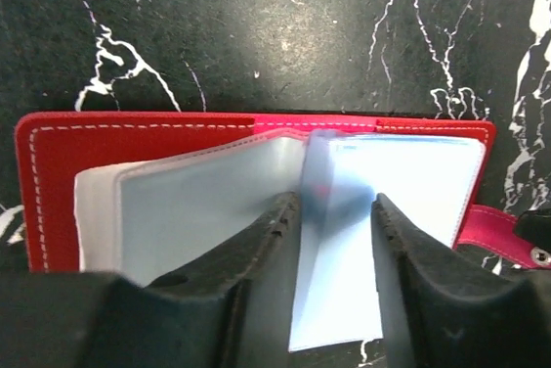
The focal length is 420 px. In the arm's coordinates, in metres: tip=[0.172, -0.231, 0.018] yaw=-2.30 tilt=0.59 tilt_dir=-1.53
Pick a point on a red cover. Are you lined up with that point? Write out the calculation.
Red cover: pixel (72, 141)
Going straight down, the gripper lands at: (333, 200)
Gap right in the picture ≈ -0.072 m
Gap up in the picture ≈ 0.037 m
Picture right, in the arm's axes = (cos(yaw), sin(yaw)) = (cos(-2.30), sin(-2.30)) = (-0.666, -0.746)
Picture up, in the arm's axes = (-sin(yaw), cos(yaw)) = (0.746, -0.666)
Move = gap right × picture right + gap up × picture up = -0.072 × (-0.666, -0.746) + 0.037 × (0.746, -0.666) = (0.076, 0.029) m
New position = tip + move = (0.172, -0.231) + (0.076, 0.029) = (0.248, -0.202) m
Length of the move = √(0.076² + 0.029²) = 0.081 m
Lined up (within 0.02 m)? 0.081 ≥ 0.02, so no
